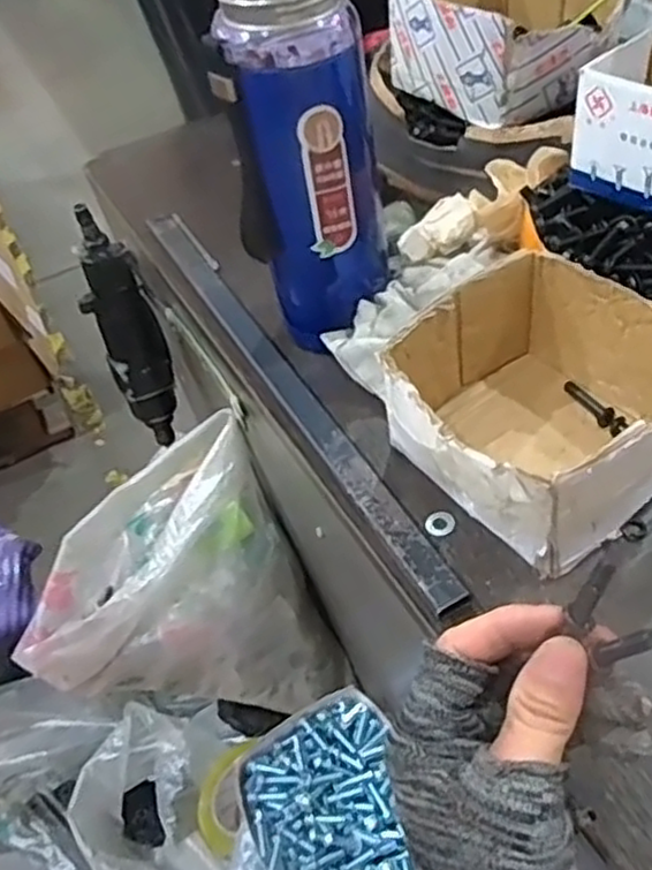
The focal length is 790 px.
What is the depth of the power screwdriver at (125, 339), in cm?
70.3
